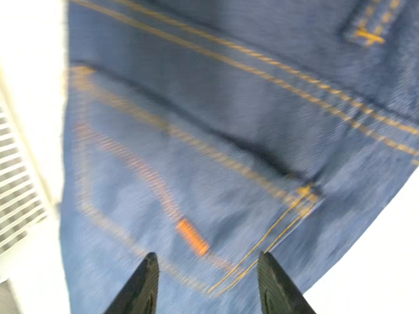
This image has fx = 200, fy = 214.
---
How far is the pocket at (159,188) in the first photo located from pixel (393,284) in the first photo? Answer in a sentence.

The segment joining the pocket at (159,188) in the first photo and pixel (393,284) in the first photo has a length of 158 mm.

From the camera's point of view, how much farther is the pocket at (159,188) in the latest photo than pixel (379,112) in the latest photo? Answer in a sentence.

The depth offset of the pocket at (159,188) in the latest photo relative to pixel (379,112) in the latest photo is 69 mm.

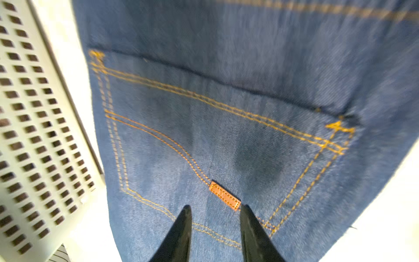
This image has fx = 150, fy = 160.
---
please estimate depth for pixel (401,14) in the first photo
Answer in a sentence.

Seen from the camera, pixel (401,14) in the first photo lies at a depth of 82 mm.

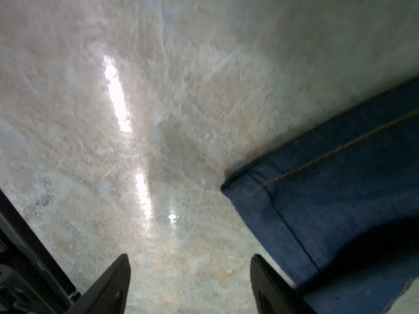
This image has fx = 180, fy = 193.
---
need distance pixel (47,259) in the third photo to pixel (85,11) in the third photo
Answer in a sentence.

As the crow flies, pixel (47,259) in the third photo to pixel (85,11) in the third photo is 171 mm.

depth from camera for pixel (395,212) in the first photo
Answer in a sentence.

The camera is separated from pixel (395,212) in the first photo by 110 mm.

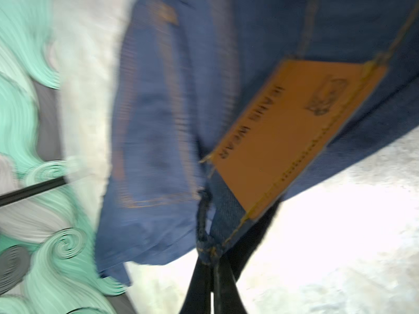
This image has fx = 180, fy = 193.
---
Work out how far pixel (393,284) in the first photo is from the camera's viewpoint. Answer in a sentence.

The range from the camera to pixel (393,284) in the first photo is 124 mm.

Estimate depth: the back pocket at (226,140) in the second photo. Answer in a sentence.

Along the camera's viewing axis, the back pocket at (226,140) in the second photo is 114 mm out.

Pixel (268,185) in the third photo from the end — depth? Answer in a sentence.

The distance from the camera to pixel (268,185) in the third photo from the end is 115 mm.

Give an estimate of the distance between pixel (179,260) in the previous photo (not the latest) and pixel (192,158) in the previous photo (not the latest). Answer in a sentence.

The actual distance between pixel (179,260) in the previous photo (not the latest) and pixel (192,158) in the previous photo (not the latest) is close to 85 mm.

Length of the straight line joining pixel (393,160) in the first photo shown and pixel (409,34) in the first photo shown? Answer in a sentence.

The segment joining pixel (393,160) in the first photo shown and pixel (409,34) in the first photo shown has a length of 52 mm.

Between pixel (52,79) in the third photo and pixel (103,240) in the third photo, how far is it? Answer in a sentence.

The direct distance between pixel (103,240) in the third photo and pixel (52,79) in the third photo works out to 101 mm.

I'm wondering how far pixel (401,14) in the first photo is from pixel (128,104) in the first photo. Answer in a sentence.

As the crow flies, pixel (128,104) in the first photo to pixel (401,14) in the first photo is 154 mm.

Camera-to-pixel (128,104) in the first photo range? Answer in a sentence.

From where the picture was taken, pixel (128,104) in the first photo is about 150 mm away.

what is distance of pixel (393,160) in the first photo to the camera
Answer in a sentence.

Pixel (393,160) in the first photo appears at a camera distance of 102 mm.

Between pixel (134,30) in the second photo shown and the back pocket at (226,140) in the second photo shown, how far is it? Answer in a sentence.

The direct distance between the back pocket at (226,140) in the second photo shown and pixel (134,30) in the second photo shown works out to 101 mm.

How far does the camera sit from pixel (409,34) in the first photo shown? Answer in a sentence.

Measured from the camera, pixel (409,34) in the first photo shown is 83 mm away.

